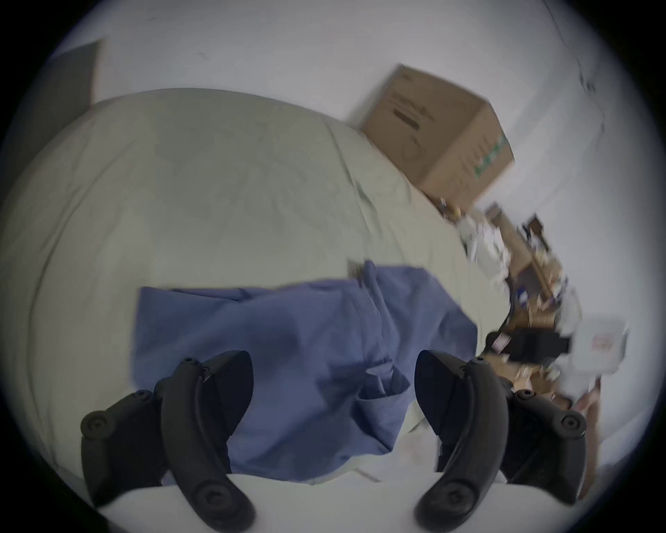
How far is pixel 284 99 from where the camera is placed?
2.341ft

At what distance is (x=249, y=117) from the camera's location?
428mm

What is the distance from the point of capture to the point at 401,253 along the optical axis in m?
0.357

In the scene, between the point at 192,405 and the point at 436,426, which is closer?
the point at 192,405

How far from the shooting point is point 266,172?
0.303 meters

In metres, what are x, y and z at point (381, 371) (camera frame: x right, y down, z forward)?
(0.051, 0.109, 0.184)

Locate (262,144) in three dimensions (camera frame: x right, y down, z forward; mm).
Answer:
(-154, -266, 355)

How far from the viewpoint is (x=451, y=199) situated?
84.8cm

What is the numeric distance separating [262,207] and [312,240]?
3.30 inches

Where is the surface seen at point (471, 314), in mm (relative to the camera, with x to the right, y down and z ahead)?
(328, 111, 389)

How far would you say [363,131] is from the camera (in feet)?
3.184

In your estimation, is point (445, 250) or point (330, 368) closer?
point (330, 368)

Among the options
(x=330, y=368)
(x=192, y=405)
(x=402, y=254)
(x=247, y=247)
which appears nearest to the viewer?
(x=192, y=405)

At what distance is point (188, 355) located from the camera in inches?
4.70

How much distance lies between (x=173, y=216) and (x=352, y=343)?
0.825 feet

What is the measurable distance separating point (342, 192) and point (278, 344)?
0.315 metres

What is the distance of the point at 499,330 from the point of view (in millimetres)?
199

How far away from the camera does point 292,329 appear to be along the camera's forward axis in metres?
0.176

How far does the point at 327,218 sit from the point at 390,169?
0.537 meters

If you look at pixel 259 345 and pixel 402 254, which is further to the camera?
pixel 402 254

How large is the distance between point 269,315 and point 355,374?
105mm

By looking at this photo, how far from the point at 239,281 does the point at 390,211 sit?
374 mm

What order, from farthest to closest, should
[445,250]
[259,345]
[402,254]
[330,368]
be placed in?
[445,250] → [402,254] → [330,368] → [259,345]
